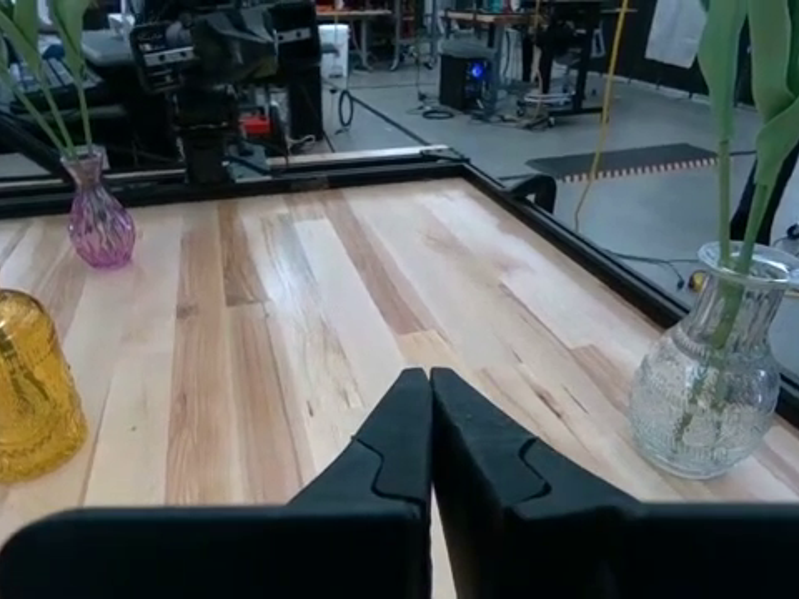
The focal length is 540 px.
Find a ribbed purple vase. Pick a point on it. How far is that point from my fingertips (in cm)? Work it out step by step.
Where the fingertips would meet: pixel (429, 396), depth ≈ 10.9 cm
Ribbed purple vase: pixel (100, 220), depth ≈ 53.1 cm
Ahead = object depth - fingertip depth = 53.1 - 10.9 = 42.2 cm
Right of the fingertips ≈ -28.3 cm
Down from the fingertips ≈ -10.1 cm
Total distance = √(ahead² + right² + down²) = √(42.2² + (-28.3)² + (-10.1)²) = 51.8 cm
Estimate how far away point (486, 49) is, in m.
5.075
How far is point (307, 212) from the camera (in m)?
0.691
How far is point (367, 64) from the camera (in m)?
5.896
